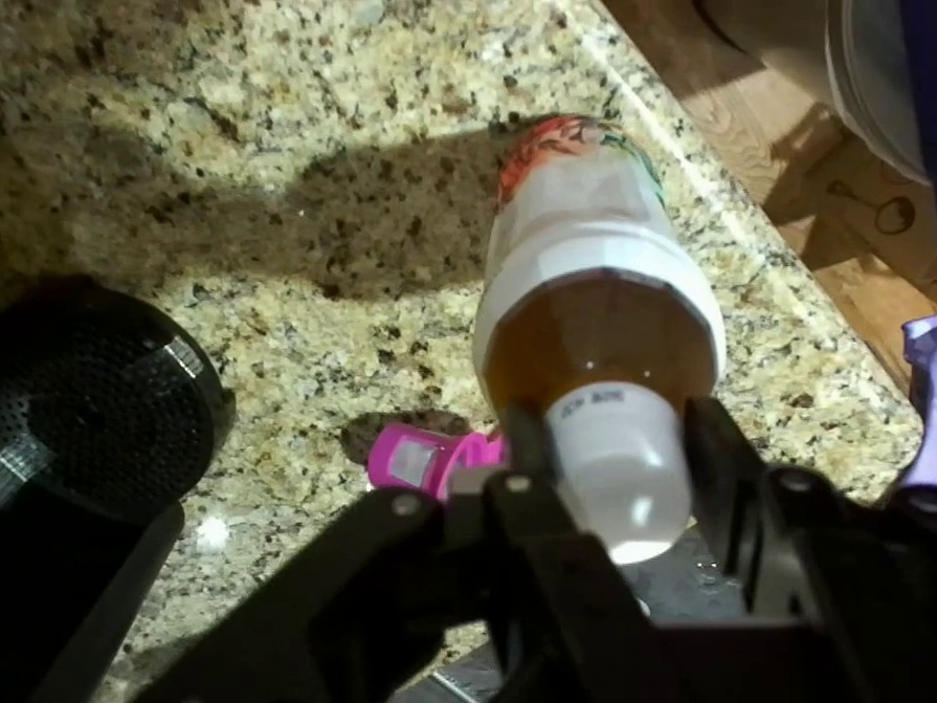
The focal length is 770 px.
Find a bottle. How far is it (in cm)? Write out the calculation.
Location: (597, 321)
Edge pixels: (476, 318), (724, 360)
Size in pixels = √((724 − 476)² + (360 − 318)²) = 252 px
Real size ≈ 6.1 cm
Distance = focal length × real size / size in pixels = 770 × 6.1 / 252 = 18.6 cm
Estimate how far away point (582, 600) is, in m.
0.091
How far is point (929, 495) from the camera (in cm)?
12.1
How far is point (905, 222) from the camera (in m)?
1.016
